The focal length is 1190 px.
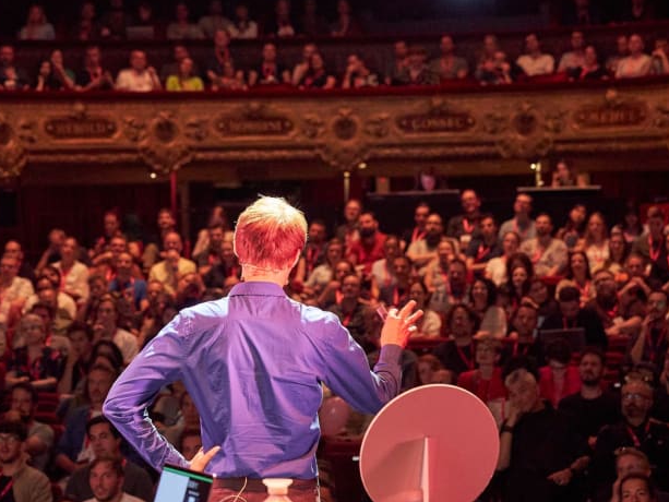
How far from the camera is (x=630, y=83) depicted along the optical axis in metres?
11.3

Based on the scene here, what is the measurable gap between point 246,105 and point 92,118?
153 cm

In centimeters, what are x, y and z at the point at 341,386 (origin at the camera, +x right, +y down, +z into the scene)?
(1, 28, 248)

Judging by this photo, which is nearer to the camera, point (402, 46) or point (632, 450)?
point (632, 450)

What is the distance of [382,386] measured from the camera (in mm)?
2498

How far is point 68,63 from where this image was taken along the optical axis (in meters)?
12.3

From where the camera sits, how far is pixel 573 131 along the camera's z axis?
11.6 m

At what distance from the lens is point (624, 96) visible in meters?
11.4

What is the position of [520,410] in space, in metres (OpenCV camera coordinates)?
(0.93, 0.80, 5.94)

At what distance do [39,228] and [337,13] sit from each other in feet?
15.2

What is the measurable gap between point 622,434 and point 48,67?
7.84 m

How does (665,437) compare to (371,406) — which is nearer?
(371,406)

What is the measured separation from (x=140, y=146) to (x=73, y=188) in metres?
2.45

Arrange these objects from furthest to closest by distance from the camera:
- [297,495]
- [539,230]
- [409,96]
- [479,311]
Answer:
[409,96] → [539,230] → [479,311] → [297,495]

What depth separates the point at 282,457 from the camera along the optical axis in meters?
2.42

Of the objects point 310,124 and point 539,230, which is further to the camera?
point 310,124

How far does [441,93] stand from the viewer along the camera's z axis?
457 inches

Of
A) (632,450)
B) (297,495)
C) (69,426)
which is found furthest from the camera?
(69,426)

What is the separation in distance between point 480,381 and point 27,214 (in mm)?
8348

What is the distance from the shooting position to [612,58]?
11716 millimetres

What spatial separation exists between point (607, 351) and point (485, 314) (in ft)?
2.65

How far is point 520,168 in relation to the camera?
12909 millimetres

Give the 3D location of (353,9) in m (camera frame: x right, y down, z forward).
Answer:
(0.24, -3.19, 15.64)
